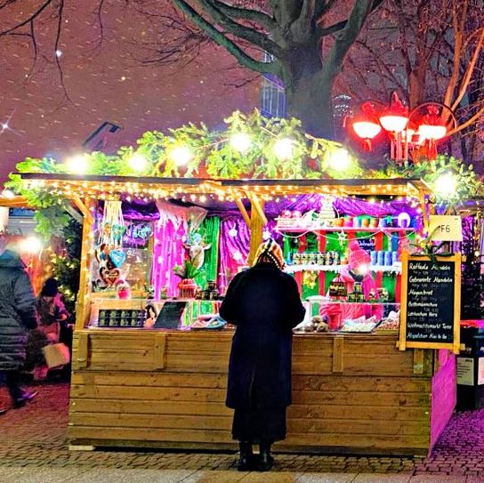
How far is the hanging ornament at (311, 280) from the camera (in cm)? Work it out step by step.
Opposite edges: (310, 271), (311, 288)
Physical size ≈ 30.5 cm
Size in pixels = √((311 − 310)² + (288 − 271)²) = 17 px
Focal length ≈ 700 px
Distance = focal length × physical size ÷ size in pixels = 700 × 30.5 ÷ 17 = 1255.9 cm
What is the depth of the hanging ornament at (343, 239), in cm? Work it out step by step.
Opposite edges: (342, 231), (343, 246)
Physical size ≈ 25.6 cm
Size in pixels = √((343 − 342)² + (246 − 231)²) = 15 px
Distance = focal length × physical size ÷ size in pixels = 700 × 25.6 ÷ 15 = 1194.7 cm
